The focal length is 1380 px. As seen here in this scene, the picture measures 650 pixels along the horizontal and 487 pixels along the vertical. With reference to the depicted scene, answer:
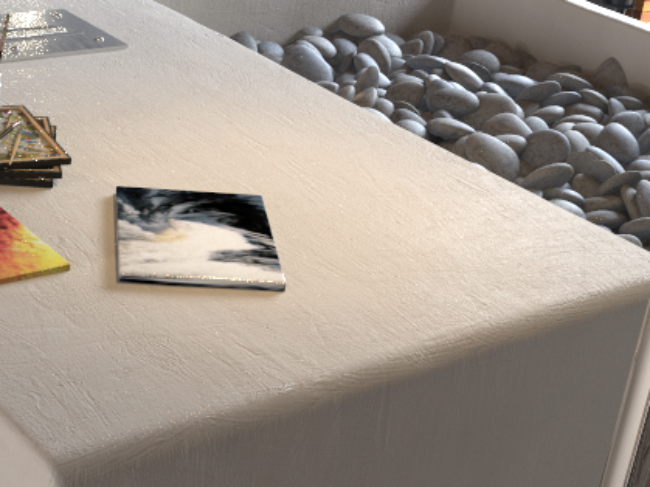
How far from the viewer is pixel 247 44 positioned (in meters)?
3.89

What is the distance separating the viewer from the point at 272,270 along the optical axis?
2.18 m

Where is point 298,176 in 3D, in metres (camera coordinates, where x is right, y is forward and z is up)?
(-0.05, 2.60, 0.13)

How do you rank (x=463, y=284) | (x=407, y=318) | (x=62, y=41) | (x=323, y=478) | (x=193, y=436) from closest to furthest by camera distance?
(x=193, y=436) < (x=323, y=478) < (x=407, y=318) < (x=463, y=284) < (x=62, y=41)

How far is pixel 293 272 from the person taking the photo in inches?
87.5

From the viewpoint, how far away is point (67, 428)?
1.73 meters

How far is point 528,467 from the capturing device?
91.7 inches

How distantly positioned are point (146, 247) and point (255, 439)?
1.55 ft

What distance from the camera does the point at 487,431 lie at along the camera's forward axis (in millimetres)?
2203

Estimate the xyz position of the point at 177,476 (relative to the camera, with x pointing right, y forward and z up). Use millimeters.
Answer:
(-191, 1776, -303)

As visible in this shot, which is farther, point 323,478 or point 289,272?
point 289,272

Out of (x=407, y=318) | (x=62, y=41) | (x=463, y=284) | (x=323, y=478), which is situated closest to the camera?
(x=323, y=478)

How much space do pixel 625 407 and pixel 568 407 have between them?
190cm

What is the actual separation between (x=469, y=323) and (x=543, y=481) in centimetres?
40

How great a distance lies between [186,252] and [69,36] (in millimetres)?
1153

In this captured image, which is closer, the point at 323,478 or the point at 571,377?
the point at 323,478

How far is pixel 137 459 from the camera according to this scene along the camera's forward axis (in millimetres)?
1727

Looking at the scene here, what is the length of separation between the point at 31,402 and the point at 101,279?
14.6 inches

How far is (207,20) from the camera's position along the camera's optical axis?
150 inches

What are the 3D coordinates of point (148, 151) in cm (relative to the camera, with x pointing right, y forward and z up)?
(-34, 261, 18)

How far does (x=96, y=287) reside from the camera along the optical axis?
2.08 m

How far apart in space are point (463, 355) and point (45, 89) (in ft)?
3.93
